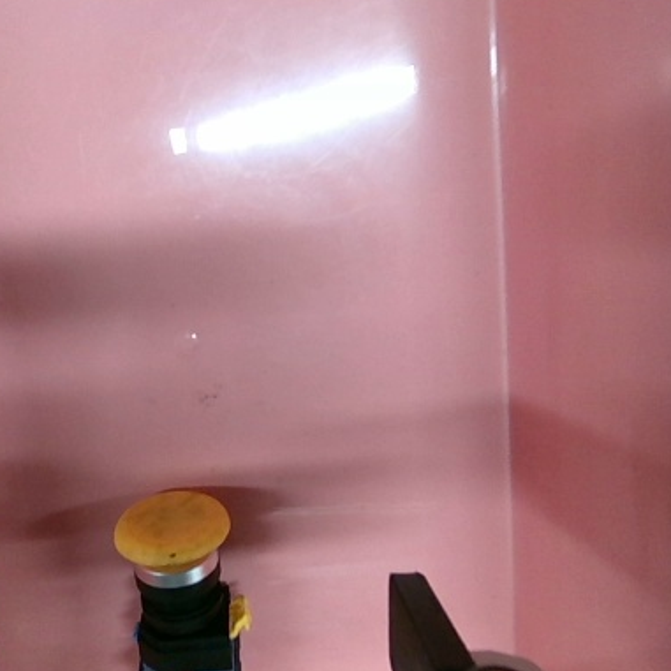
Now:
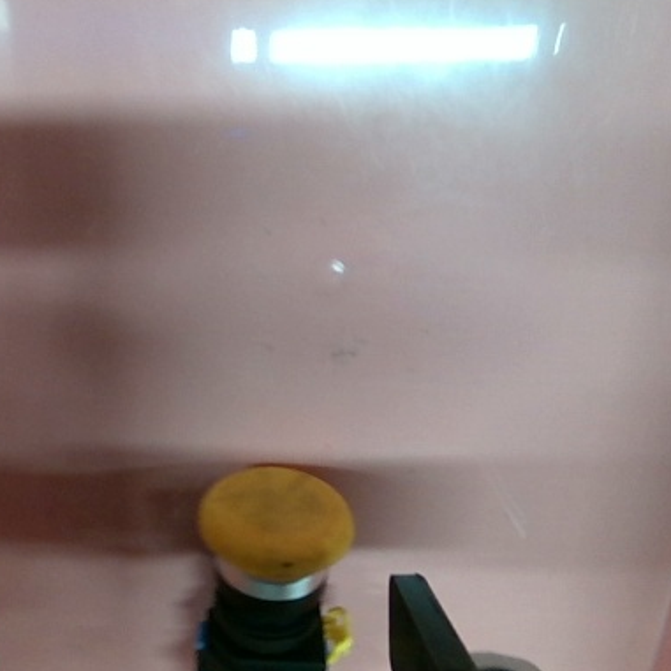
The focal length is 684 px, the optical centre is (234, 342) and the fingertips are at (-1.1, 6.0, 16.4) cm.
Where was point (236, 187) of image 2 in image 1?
[110, 288]
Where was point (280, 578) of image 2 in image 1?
[174, 568]
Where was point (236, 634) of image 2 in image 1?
[157, 622]
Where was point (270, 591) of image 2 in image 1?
[172, 581]
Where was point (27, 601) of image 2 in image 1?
[3, 629]
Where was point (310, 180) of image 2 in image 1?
[161, 277]
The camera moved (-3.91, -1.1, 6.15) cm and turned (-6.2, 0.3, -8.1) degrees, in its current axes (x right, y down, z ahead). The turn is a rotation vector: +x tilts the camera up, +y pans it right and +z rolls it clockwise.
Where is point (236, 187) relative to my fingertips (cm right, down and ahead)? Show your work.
Match in image 1: (110, 288)
Lens distortion: small
With the camera's turn undone = (110, 288) rotated by (6.2, -0.3, 8.1) degrees = (119, 195)
Disparity in x = 119 − 236 = -117 px
Pixels from centre = 119 − 234 = -115 px
Depth = (focal length × move right − pixels from centre × move ahead) / disparity = (684 × (-3.91) − (-115) × 6.15) / (-117) = (-2674.44 − (-707.25)) / (-117) = -1967.19 / (-117) = 16.8 cm
Right of the camera = (x − centre x) × depth / focal length = (236 − 234) × 16.8 / 684 = 0.0 cm
Down from the camera = (y − centre y) × depth / focal length = (187 − 342) × 16.8 / 684 = -3.8 cm
Offset = (right, down, depth) − fingertips = (0.0, -3.8, 16.8) − (-1.1, 6.0, 16.4) = (1.1, -9.8, 0.4) cm
Would closing now pinch that exact spot? no
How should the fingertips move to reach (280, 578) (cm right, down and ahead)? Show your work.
Match in image 1: (174, 568)
Lens distortion: small
With the camera's turn undone = (174, 568) rotated by (6.2, -0.3, 8.1) degrees = (147, 478)
Disparity in x = 147 − 280 = -133 px
Pixels from centre = 147 − 234 = -87 px
Depth = (focal length × move right − pixels from centre × move ahead) / disparity = (684 × (-3.91) − (-87) × 6.15) / (-133) = (-2674.44 − (-535.05)) / (-133) = -2139.39 / (-133) = 16.1 cm
Right of the camera = (x − centre x) × depth / focal length = (280 − 234) × 16.1 / 684 = 1.1 cm
Down from the camera = (y − centre y) × depth / focal length = (578 − 342) × 16.1 / 684 = 5.6 cm
Offset = (right, down, depth) − fingertips = (1.1, 5.6, 16.1) − (-1.1, 6.0, 16.4) = (2.2, -0.4, -0.3) cm
Would closing now pinch that exact spot? maybe
